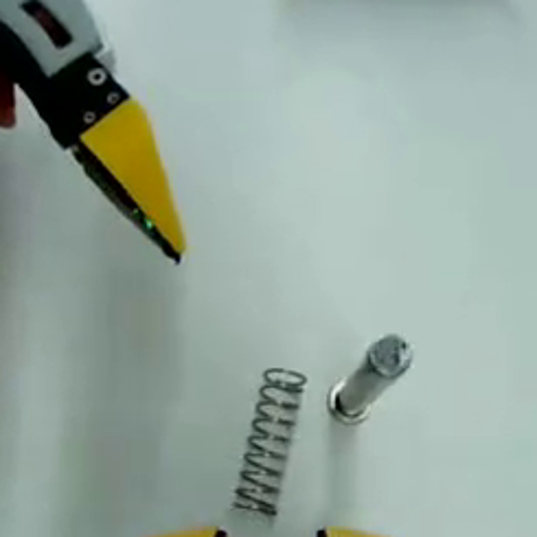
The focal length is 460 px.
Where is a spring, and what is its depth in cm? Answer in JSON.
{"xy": [281, 386], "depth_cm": 17.3}
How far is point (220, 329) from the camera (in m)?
0.182
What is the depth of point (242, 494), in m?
0.156
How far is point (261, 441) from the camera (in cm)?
16.4
